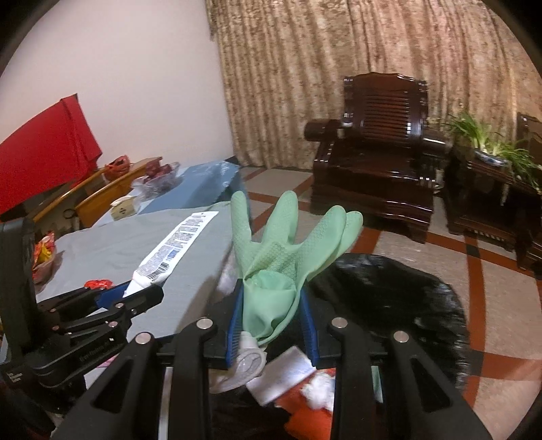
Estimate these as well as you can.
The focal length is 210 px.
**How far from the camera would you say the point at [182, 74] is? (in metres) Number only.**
1.659

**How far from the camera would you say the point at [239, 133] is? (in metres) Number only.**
2.427

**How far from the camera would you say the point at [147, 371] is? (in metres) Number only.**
0.050

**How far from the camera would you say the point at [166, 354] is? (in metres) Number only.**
0.062

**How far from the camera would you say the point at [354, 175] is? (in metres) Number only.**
1.091

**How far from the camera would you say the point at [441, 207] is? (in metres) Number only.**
1.225

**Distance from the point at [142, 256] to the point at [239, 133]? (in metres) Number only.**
2.368

